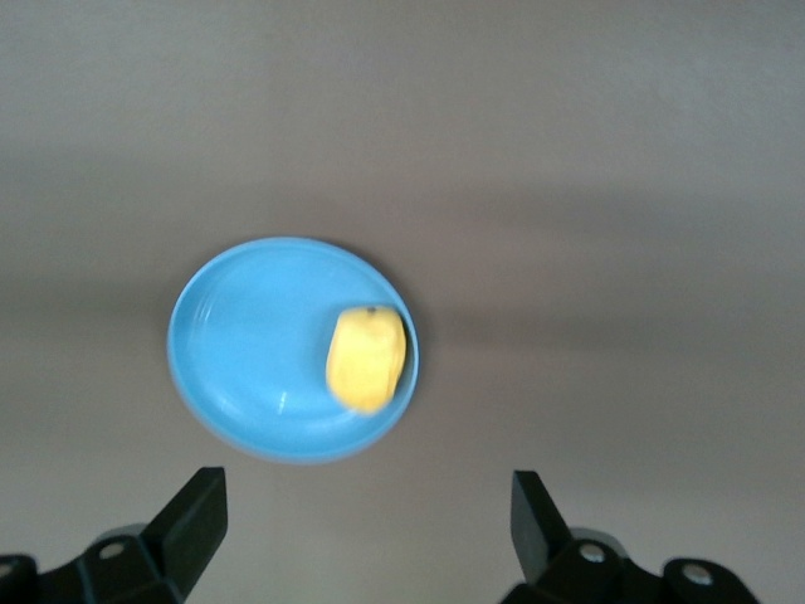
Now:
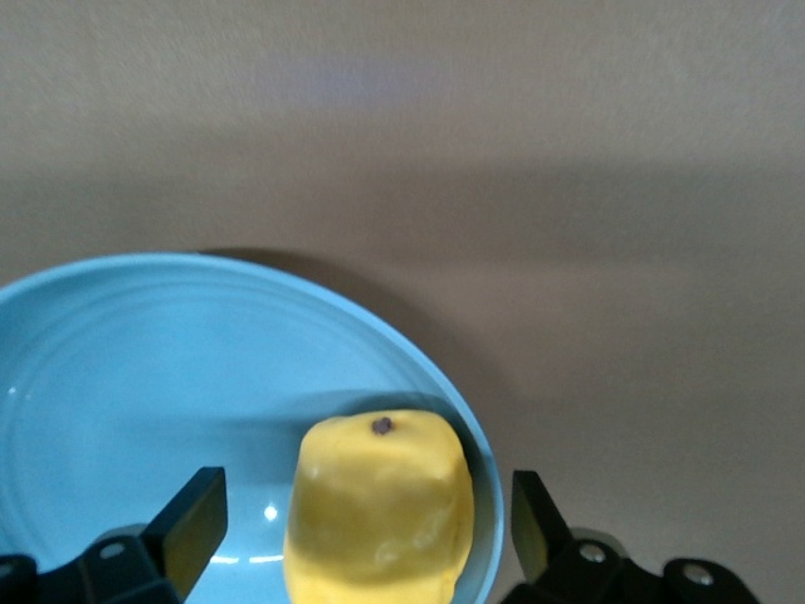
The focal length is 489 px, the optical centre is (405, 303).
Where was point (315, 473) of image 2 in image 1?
[344, 328]
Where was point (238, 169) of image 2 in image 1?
[320, 204]
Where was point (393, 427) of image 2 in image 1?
[375, 311]
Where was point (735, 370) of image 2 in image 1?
[527, 305]
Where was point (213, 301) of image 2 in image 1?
[304, 258]
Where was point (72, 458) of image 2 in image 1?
[231, 324]
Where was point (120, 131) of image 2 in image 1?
[274, 186]
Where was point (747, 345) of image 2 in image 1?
[532, 294]
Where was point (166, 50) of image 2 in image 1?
[297, 158]
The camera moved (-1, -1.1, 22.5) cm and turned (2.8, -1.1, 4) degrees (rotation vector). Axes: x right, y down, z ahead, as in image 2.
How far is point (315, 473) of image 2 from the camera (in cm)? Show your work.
Match in image 1: (344, 328)
Lens distortion: small
Without the rotation = (344, 328) rotated by (-2.8, 1.1, -4) degrees = (356, 356)
Parallax in y = 356 - 473 = -117 px
Pixels from centre = 356 - 303 = 53 px
Depth = (focal length * move down - pixels from centre * move ahead) / parallax = (489 * (-1.1) - 53 * 22.5) / (-117) = (-537.9 - 1192.5) / (-117) = -1730.4 / (-117) = 14.8 cm
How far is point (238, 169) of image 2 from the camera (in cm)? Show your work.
Match in image 1: (320, 204)
Lens distortion: small
Without the rotation = (320, 204) rotated by (-2.8, 1.1, -4) degrees = (325, 235)
Parallax in x = 325 - 238 = 87 px
Pixels from centre = 325 - 405 = -80 px
Depth = (focal length * move right - pixels from centre * move ahead) / parallax = (489 * (-1) - (-80) * 22.5) / 87 = (-489 - (-1800)) / 87 = 1311 / 87 = 15.1 cm
